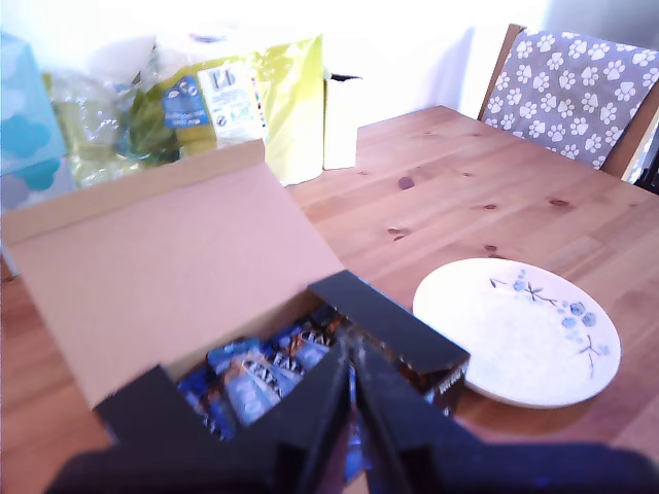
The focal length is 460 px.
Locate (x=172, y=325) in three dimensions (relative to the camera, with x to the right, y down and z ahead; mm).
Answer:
(-125, 56, 356)

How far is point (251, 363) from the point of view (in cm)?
35.8

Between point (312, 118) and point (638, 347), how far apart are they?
0.495 meters

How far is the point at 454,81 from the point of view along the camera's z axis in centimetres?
104.2

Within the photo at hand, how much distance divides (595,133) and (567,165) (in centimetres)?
8.0

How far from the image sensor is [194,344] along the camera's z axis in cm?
35.4

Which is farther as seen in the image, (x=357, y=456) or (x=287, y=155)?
(x=287, y=155)

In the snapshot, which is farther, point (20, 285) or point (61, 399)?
point (20, 285)

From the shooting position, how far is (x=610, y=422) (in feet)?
1.363

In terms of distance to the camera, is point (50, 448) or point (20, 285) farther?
point (20, 285)

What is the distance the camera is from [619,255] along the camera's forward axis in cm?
61.5

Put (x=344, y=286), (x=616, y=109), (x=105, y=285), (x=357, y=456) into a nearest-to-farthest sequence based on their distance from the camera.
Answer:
1. (x=357, y=456)
2. (x=105, y=285)
3. (x=344, y=286)
4. (x=616, y=109)

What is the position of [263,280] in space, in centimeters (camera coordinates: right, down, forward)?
(-6.3, 2.4, 40.1)

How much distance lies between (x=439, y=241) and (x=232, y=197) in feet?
1.015

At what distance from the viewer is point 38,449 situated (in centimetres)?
38.0

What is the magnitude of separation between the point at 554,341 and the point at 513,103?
633mm

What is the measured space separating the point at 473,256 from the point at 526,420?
0.237 m

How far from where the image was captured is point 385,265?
0.584 metres

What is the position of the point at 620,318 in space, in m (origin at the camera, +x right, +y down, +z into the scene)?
(0.316, 0.073, 0.522)

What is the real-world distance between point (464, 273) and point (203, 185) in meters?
0.299

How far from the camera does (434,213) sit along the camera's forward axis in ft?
2.243

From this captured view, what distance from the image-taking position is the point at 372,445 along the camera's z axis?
100 mm

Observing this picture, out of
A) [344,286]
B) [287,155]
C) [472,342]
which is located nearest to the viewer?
[344,286]
